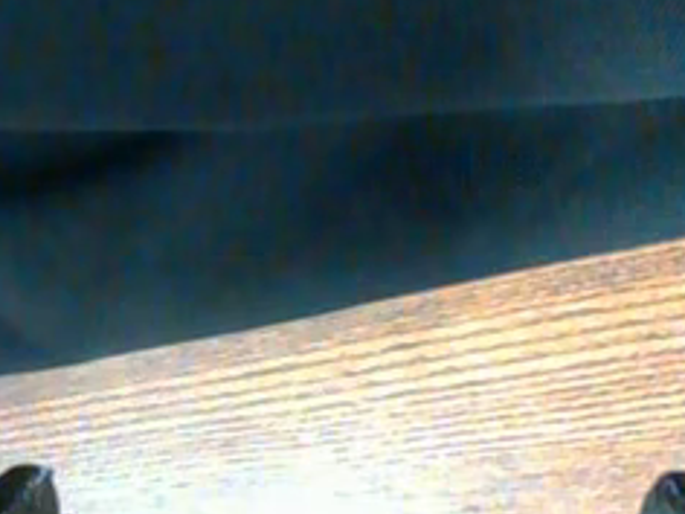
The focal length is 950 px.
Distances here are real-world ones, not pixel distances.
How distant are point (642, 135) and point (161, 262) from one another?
0.331ft

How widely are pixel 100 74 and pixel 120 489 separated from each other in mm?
100

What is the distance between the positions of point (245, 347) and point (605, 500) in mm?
79

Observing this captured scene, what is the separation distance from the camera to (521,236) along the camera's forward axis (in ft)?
0.54

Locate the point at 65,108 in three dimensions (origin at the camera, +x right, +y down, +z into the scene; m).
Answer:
(-0.059, -0.031, 0.198)

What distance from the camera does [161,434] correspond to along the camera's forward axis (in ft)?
0.72

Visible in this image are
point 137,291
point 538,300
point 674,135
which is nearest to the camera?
point 674,135

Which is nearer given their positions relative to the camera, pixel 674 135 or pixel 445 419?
pixel 674 135

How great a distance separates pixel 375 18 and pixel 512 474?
8.9cm

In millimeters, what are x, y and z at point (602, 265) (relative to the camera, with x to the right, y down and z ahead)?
(46, 1, 166)

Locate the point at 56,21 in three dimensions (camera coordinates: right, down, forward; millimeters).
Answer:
(-60, -50, 195)

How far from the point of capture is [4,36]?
0.658 ft

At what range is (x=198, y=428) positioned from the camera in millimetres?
215

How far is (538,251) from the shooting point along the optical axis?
0.16 meters

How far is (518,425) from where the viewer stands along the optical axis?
18.0cm

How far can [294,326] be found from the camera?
19.7cm

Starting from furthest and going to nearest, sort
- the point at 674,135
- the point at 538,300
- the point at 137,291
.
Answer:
the point at 137,291 → the point at 538,300 → the point at 674,135

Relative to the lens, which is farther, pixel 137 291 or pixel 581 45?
pixel 137 291

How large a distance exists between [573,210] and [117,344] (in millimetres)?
106

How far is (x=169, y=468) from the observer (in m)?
0.22

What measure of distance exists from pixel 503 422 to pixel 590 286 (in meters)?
0.03

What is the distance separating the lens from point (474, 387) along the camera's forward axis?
18.2cm
